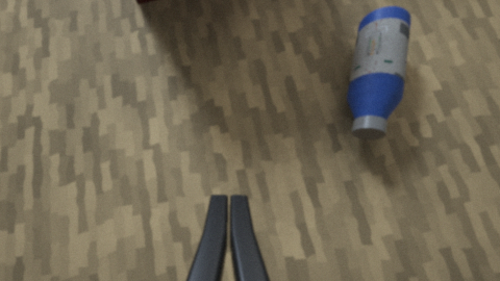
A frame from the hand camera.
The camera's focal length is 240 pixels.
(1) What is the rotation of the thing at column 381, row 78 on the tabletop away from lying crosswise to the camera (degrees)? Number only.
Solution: 77
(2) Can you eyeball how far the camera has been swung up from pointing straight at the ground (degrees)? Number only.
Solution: 19
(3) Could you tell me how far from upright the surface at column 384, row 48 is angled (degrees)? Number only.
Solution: 75
